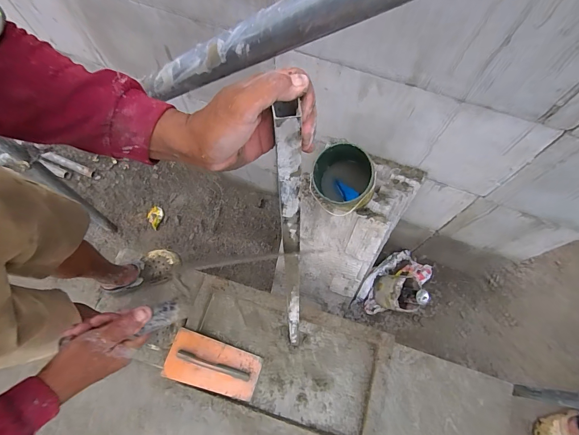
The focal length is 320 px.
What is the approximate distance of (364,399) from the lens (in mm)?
1080

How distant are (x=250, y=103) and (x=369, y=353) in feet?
3.440

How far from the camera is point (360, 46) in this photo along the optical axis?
0.759 metres

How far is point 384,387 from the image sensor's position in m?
1.060

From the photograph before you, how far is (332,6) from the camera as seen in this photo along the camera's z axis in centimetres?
28.5

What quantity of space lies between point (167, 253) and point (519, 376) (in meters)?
1.685

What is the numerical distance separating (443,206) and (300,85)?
3.428 ft

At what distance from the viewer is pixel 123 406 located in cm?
142.0

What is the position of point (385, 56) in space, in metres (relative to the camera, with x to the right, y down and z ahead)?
(0.223, -0.374, 0.755)

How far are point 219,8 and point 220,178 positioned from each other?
1.044m

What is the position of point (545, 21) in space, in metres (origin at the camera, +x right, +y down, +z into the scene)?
(0.453, -0.345, 0.572)

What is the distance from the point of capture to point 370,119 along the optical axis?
95.9cm

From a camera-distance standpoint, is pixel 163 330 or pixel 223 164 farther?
pixel 163 330

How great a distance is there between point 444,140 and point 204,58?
736mm

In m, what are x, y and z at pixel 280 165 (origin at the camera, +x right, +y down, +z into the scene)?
(-0.010, -0.055, 0.343)

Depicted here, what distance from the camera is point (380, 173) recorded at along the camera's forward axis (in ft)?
3.550

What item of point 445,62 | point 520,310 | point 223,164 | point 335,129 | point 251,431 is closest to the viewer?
point 223,164

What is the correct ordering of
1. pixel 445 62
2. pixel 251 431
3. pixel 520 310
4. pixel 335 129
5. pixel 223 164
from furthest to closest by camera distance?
pixel 520 310, pixel 251 431, pixel 335 129, pixel 445 62, pixel 223 164

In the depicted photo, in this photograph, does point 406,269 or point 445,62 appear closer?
point 445,62

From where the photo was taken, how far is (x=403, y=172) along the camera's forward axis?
1070 millimetres

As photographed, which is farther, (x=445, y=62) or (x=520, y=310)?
(x=520, y=310)

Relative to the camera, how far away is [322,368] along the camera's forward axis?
1.104m

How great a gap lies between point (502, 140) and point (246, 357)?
1004mm
